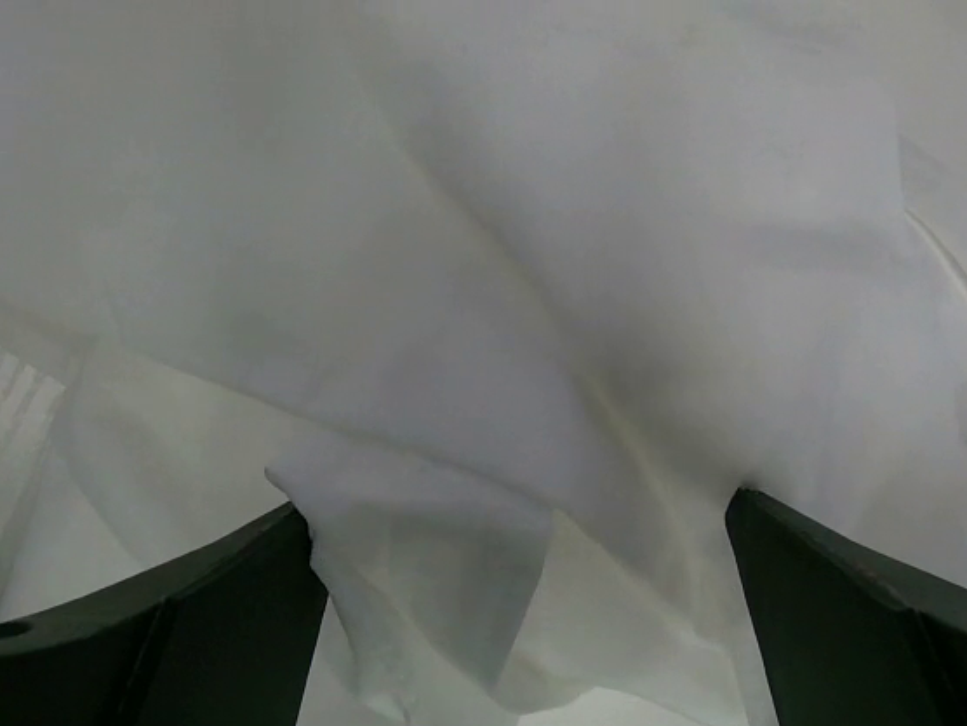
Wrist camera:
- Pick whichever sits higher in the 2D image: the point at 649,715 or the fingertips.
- In the 2D image, the fingertips appear higher than the point at 649,715.
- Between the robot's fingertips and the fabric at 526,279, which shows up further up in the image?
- The fabric at 526,279 is further up in the image.
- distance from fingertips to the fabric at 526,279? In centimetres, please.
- Looks like 8.0 centimetres.
